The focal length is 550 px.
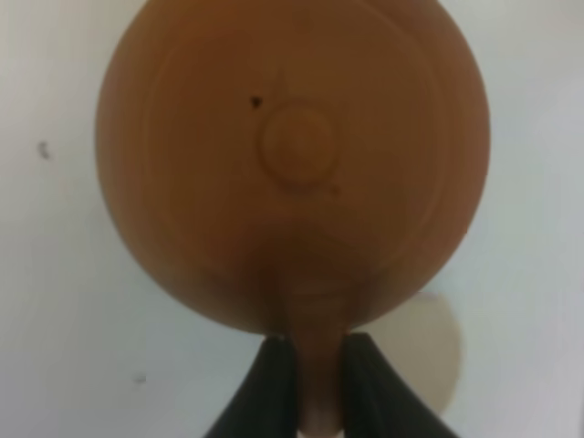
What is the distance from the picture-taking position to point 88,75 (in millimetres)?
179

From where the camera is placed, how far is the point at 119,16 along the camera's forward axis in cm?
17.7

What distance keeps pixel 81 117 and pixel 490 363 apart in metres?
0.309

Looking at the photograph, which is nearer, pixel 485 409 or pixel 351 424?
pixel 351 424

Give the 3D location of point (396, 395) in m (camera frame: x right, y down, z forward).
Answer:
(0.017, 0.028, 0.089)

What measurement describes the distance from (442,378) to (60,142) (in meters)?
0.261

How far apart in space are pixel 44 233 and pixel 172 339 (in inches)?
2.77

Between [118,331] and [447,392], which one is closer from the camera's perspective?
[118,331]

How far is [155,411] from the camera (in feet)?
0.770

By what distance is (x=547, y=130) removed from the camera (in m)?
0.331

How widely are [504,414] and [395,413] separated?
372 mm

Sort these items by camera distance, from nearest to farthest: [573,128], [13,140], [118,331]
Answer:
1. [13,140]
2. [118,331]
3. [573,128]

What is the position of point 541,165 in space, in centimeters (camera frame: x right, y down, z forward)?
(15.3, -3.5, 33.9)

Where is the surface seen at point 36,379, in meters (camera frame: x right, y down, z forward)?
(-0.092, 0.057, 0.202)

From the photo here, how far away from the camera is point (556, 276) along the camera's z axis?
1.292 ft

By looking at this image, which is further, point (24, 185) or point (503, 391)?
point (503, 391)

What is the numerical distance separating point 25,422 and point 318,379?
0.147 metres

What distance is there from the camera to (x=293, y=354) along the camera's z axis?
10.6 cm

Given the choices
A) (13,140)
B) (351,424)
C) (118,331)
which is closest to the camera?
(351,424)

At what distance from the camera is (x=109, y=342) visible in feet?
0.700

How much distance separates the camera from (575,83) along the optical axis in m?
0.334

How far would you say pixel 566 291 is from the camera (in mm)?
410

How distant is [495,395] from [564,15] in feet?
0.825
